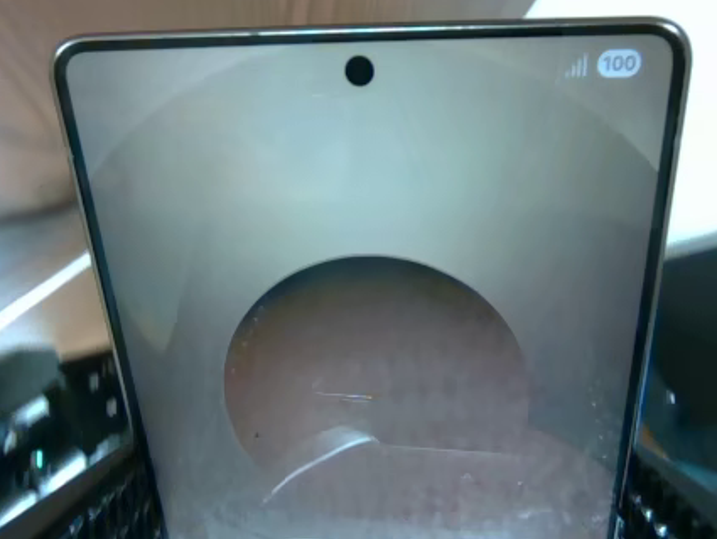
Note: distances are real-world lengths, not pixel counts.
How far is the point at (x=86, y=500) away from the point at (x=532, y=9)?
Approximately 76.1 cm.
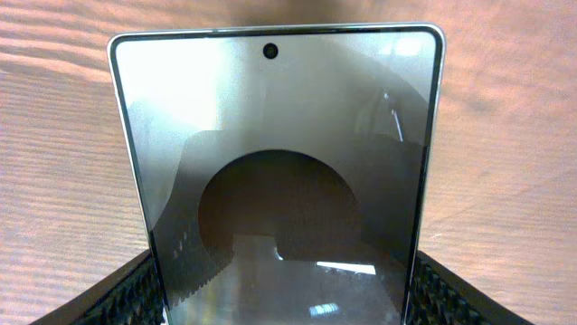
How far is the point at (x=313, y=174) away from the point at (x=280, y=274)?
Approximately 3.0 cm.
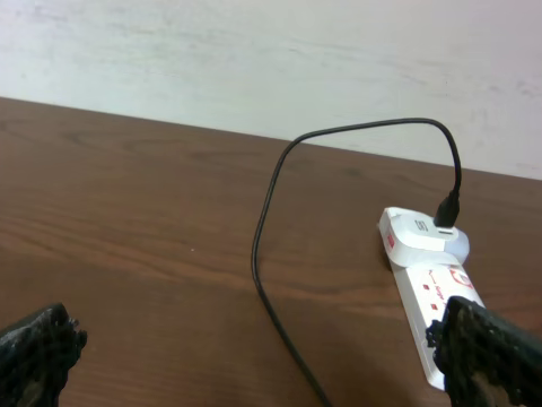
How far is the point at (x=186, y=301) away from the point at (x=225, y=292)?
Approximately 3.4 cm.
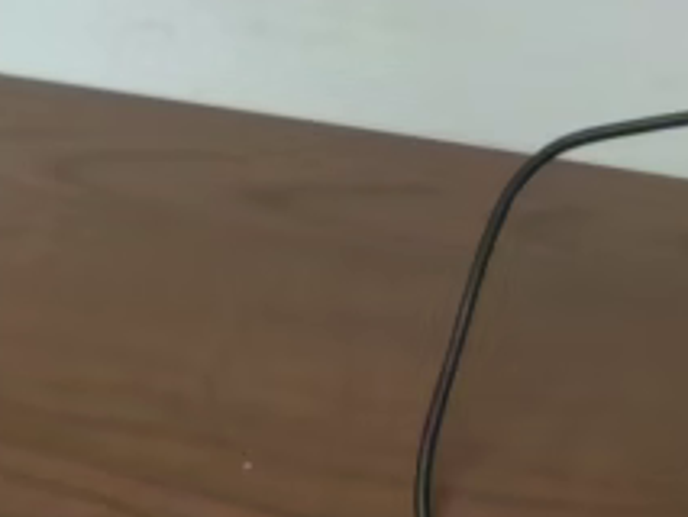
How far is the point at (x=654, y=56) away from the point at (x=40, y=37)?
Approximately 35.8 cm.
